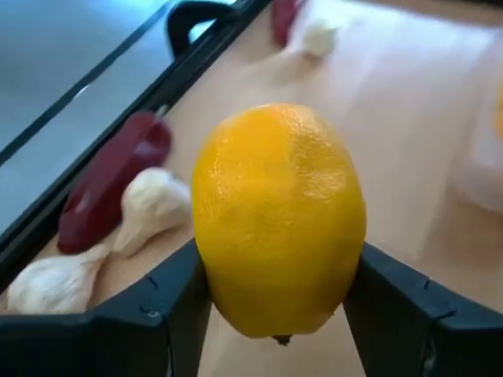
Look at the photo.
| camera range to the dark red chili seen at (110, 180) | 244 mm |
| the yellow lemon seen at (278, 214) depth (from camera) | 78 mm |
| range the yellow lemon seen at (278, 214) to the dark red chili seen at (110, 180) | 198 mm |
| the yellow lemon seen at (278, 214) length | 61 mm |
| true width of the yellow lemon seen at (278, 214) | 43 mm |
